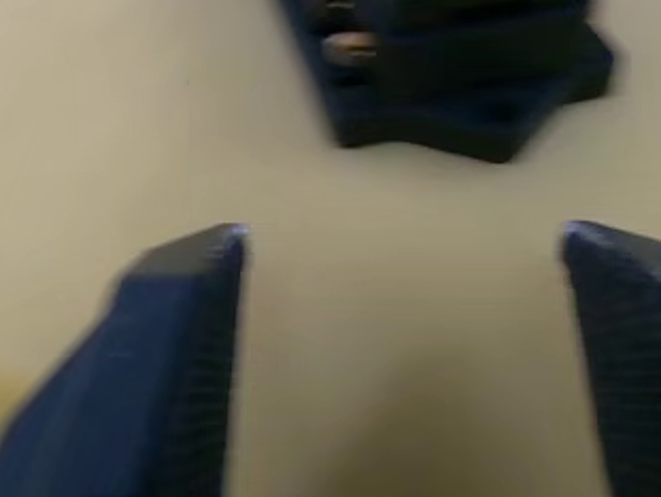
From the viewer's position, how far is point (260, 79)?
155 mm

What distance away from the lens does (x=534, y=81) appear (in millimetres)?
143

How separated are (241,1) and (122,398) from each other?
123mm

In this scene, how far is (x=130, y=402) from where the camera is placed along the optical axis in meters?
0.064

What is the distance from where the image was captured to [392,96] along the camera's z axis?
0.141 m

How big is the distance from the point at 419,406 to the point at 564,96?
7.5 cm

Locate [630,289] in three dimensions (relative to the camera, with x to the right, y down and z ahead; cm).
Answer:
(2.8, 0.4, 8.0)

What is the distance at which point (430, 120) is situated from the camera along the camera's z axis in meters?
0.139

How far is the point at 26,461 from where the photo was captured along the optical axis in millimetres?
62

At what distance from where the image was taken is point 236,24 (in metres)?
0.165

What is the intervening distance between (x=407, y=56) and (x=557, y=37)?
27 mm

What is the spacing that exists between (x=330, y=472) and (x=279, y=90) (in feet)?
0.276

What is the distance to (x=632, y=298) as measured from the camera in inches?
3.13

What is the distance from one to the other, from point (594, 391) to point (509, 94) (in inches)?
2.67

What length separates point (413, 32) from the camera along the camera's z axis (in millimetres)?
135

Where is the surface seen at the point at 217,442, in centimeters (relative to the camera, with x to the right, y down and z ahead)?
(-1.0, 1.7, 7.7)

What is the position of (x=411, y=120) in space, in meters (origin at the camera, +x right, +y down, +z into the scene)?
(0.013, -0.021, 0.140)
